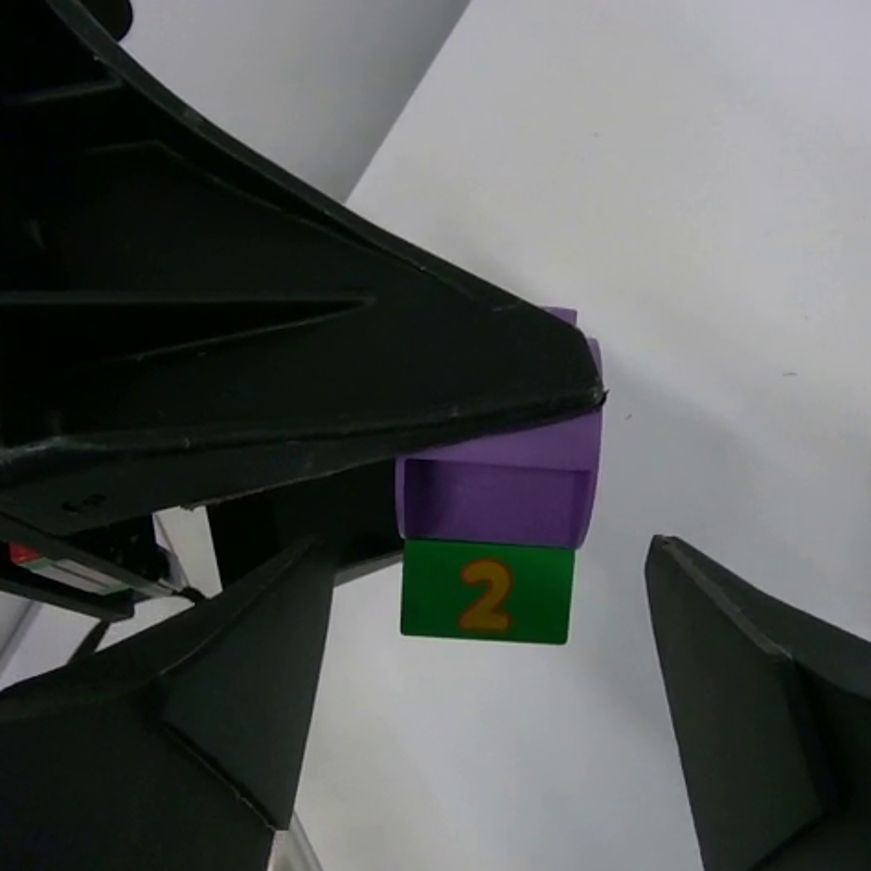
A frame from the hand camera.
- gap fingertips the green brick (centimeters): 2.0
